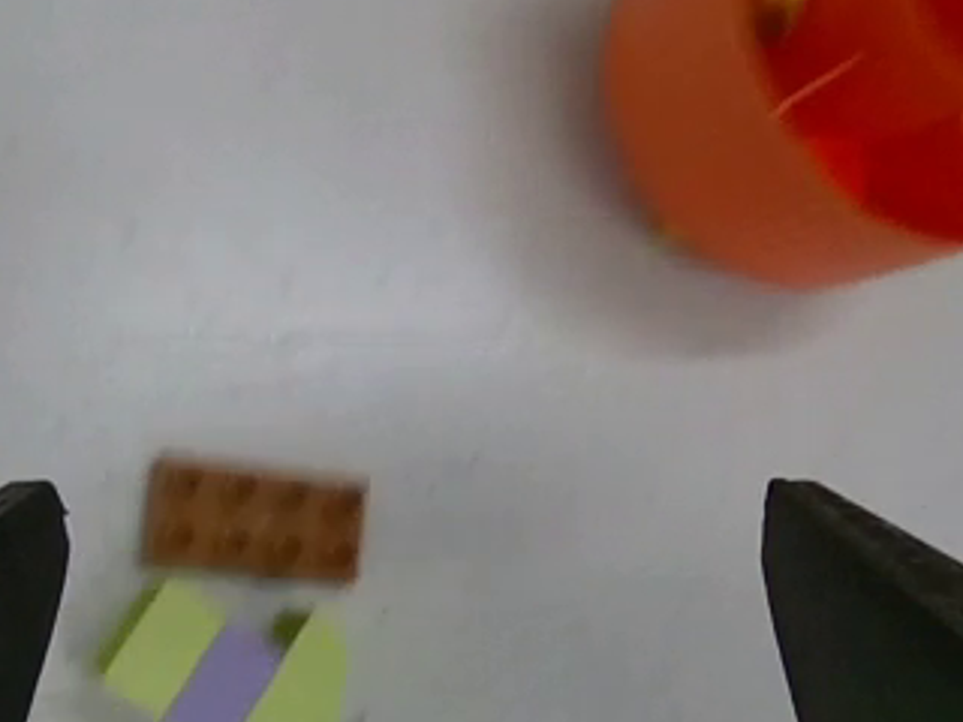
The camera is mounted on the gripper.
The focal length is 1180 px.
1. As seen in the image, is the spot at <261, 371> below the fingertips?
no
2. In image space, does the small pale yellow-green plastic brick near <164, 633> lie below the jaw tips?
yes
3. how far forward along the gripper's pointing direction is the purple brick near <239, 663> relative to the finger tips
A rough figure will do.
6 cm
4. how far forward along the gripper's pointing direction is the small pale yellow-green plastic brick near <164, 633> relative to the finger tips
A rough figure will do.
6 cm
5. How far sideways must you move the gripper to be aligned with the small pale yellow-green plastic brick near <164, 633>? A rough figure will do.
left 7 cm
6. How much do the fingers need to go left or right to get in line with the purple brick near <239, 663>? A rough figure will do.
left 5 cm
